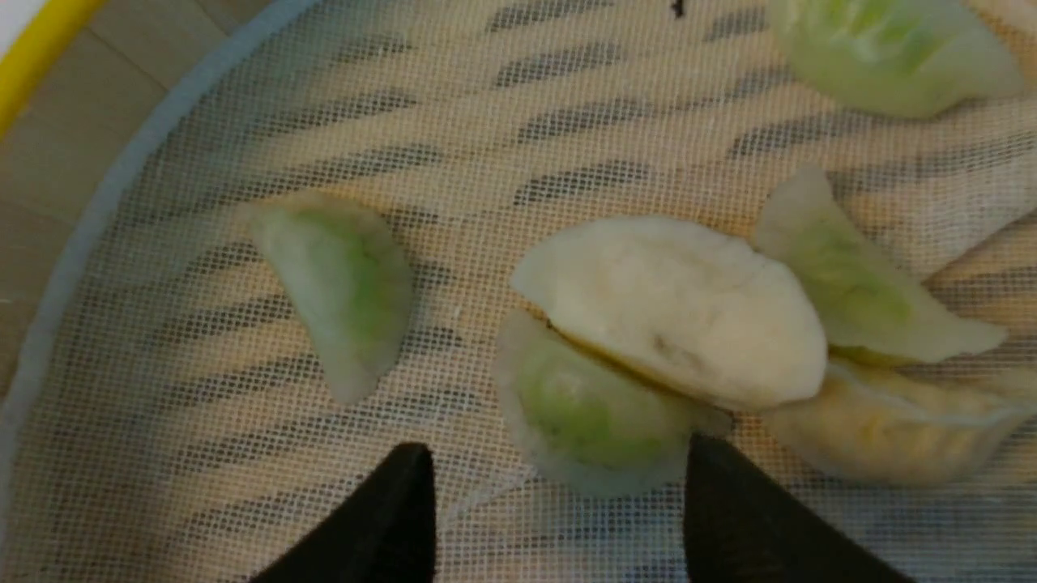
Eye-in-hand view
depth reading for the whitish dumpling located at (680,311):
13.0 cm
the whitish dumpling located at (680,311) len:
5.5 cm
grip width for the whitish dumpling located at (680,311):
3.0 cm
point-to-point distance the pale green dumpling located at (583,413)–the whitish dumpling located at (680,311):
2.5 cm
